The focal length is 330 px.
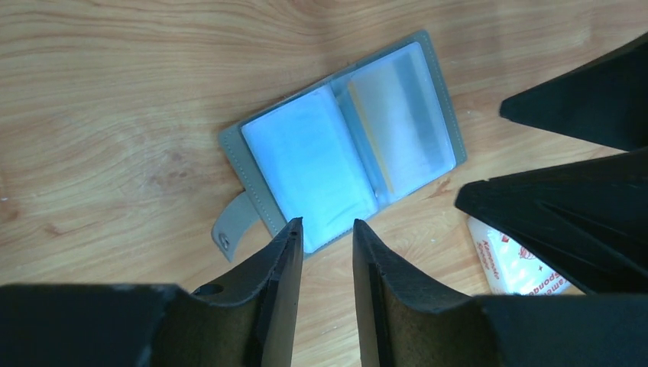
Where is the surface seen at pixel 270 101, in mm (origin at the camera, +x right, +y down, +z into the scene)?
(-37, -53, 206)

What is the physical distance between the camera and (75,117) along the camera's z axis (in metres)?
0.175

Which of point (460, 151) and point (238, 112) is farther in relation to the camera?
point (460, 151)

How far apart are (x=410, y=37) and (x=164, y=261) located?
0.721ft

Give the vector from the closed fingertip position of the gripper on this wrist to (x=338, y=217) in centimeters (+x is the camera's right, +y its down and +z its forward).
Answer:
(0.7, 0.3, 7.6)

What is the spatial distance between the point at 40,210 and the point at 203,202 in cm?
8.5

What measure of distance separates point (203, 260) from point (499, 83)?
0.257m

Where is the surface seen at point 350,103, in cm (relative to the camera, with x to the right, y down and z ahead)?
(1.3, -5.3, 21.2)

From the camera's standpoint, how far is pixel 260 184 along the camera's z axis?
0.669ft

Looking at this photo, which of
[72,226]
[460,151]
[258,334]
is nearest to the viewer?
[258,334]

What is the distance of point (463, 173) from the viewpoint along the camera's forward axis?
0.883 ft

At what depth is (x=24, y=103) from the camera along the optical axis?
167 mm

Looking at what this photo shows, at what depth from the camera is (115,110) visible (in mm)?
180

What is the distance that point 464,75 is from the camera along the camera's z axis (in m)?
0.248

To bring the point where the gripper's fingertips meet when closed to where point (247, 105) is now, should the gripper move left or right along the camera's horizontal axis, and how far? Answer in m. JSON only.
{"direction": "left", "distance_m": 0.049}

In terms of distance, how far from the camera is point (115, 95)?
0.587ft

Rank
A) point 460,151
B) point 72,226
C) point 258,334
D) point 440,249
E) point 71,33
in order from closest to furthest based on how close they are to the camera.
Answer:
point 258,334 < point 71,33 < point 72,226 < point 460,151 < point 440,249

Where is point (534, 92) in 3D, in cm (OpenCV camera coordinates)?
(12.4, -5.7, 19.8)

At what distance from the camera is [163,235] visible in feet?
0.669

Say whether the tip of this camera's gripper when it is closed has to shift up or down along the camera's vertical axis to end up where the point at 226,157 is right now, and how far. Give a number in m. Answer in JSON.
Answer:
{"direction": "up", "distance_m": 0.036}

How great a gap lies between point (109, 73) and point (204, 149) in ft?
0.204

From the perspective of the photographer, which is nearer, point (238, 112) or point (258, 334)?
point (258, 334)

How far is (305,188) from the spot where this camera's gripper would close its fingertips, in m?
0.067

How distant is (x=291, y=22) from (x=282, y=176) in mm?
93

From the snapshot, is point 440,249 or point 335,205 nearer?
point 335,205

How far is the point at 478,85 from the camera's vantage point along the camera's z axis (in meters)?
0.254

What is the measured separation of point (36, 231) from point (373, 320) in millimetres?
203
